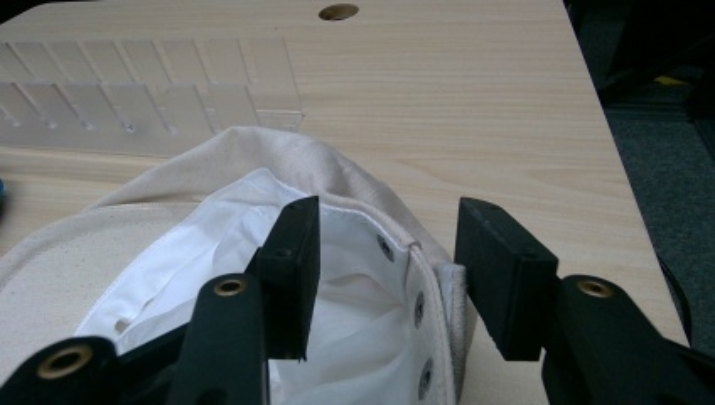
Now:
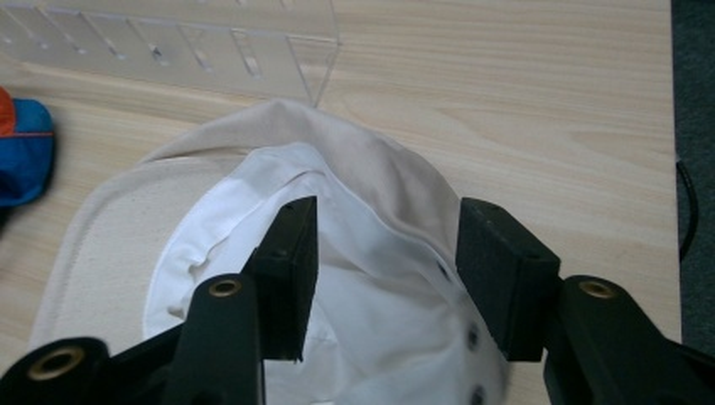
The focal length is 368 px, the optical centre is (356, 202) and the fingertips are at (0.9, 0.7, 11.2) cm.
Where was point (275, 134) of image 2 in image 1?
[230, 167]
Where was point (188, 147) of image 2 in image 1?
[138, 193]
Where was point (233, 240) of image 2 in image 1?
[168, 294]
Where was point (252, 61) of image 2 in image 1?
[212, 111]
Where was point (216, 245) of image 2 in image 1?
[152, 299]
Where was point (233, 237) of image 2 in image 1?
[169, 290]
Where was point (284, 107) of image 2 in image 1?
[239, 133]
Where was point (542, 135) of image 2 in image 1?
[499, 175]
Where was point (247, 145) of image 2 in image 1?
[200, 190]
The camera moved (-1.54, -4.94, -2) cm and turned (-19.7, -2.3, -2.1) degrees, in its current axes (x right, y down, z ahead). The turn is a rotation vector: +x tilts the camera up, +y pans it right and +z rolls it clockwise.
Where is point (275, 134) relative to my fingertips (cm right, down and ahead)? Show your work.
In image 1: (230, 167)
Lens distortion: small
Corrected for the turn = (230, 167) rotated by (19.7, 2.3, 2.1) degrees = (239, 26)
Disparity in y = 26 − 134 = -108 px
Pixels from centre = 26 − 202 = -176 px
Depth = (focal length × move down − pixels from centre × move ahead) / disparity = (368 × (-4.94) − (-176) × (-2)) / (-108) = (-1817.92 − 352) / (-108) = -2169.92 / (-108) = 20.1 cm
Right of the camera = (x − centre x) × depth / focal length = (275 − 356) × 20.1 / 368 = -4.4 cm
Down from the camera = (y − centre y) × depth / focal length = (134 − 202) × 20.1 / 368 = -3.7 cm
From the fingertips = (right, down, depth) − fingertips = (-4.4, -3.7, 20.1) − (0.9, 0.7, 11.2) = (-5.3, -4.4, 8.9) cm
If I closed now, would that point be between the fingertips? no
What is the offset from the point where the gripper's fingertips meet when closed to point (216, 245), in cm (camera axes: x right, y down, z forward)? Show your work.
In image 1: (152, 299)
Lens distortion: small
Corrected for the turn = (152, 299) rotated by (19.7, 2.3, 2.1) degrees = (175, 163)
Disparity in y = 163 − 245 = -82 px
Pixels from centre = 163 − 202 = -39 px
Depth = (focal length × move down − pixels from centre × move ahead) / disparity = (368 × (-4.94) − (-39) × (-2)) / (-82) = (-1817.92 − 78) / (-82) = -1895.92 / (-82) = 23.1 cm
Right of the camera = (x − centre x) × depth / focal length = (216 − 356) × 23.1 / 368 = -8.8 cm
Down from the camera = (y − centre y) × depth / focal length = (245 − 202) × 23.1 / 368 = 2.7 cm
From the fingertips = (right, down, depth) − fingertips = (-8.8, 2.7, 23.1) − (0.9, 0.7, 11.2) = (-9.7, 2.0, 11.9) cm
If I closed now, would that point be between the fingertips? no
